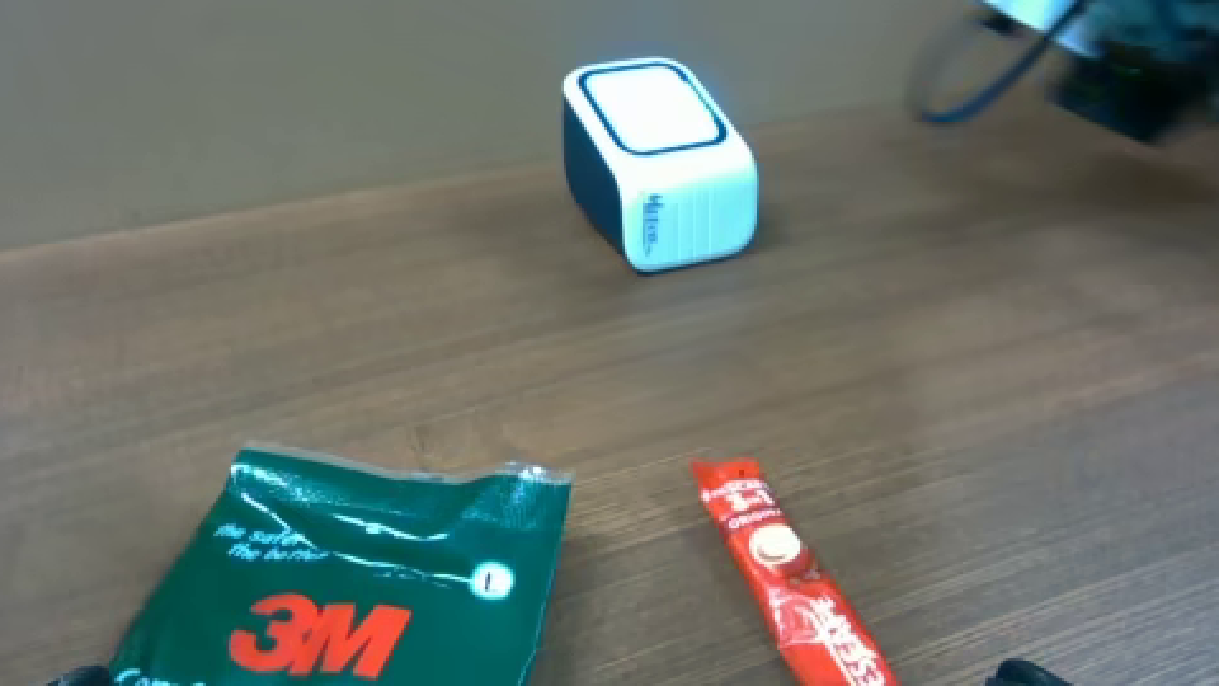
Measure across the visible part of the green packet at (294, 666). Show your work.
Physical size ≈ 13.3 cm
Opposite edges: (118, 656), (526, 680)
Apparent size = √((526 - 118)² + (680 - 656)²) = 409 px
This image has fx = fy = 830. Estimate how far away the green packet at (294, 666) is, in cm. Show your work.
Depth = focal length × physical size / apparent size = 830 × 13.3 / 409 = 27.0 cm
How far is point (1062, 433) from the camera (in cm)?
36.6
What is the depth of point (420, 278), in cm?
48.7
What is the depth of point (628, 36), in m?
0.595
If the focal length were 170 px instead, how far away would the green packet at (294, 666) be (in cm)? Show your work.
Depth = focal length × physical size / apparent size = 170 × 13.3 / 409 = 5.5 cm
